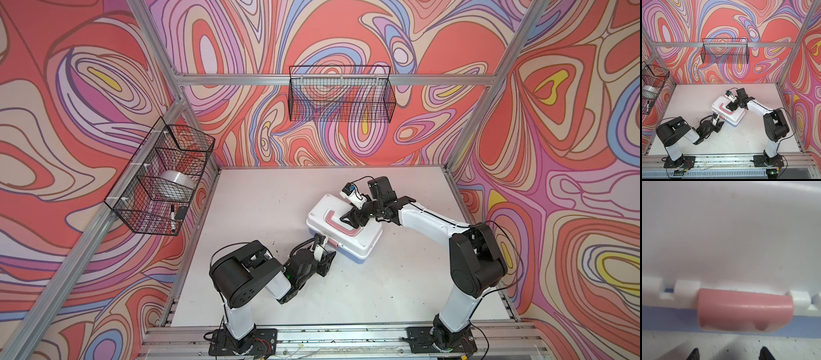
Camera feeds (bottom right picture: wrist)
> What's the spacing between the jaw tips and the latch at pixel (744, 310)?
~2.2 in.
